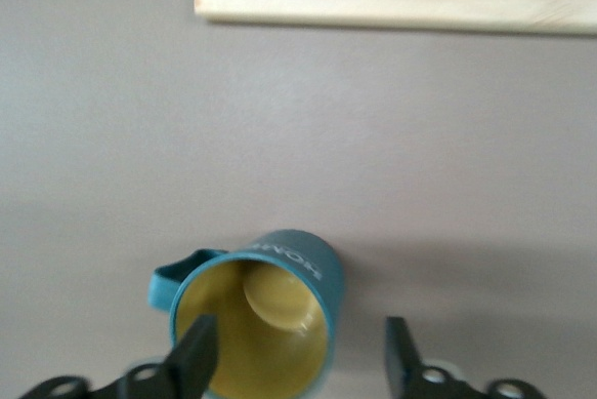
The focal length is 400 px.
Question: wrist camera: gripper needs up or down to point at the teal cup at (x=298, y=265)?
Answer: Up

Question: What's the lateral misalignment of the teal cup at (x=298, y=265) relative to the jaws? Use cm.
Answer: 0.5 centimeters to the left

Question: How far forward of the tool tip is the teal cup at (x=298, y=265), along the tool axis? Use cm.
Answer: 4.0 centimeters

